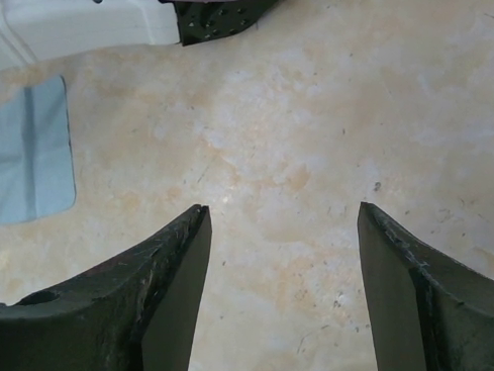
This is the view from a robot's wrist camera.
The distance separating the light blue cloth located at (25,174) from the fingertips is 39.1 cm.
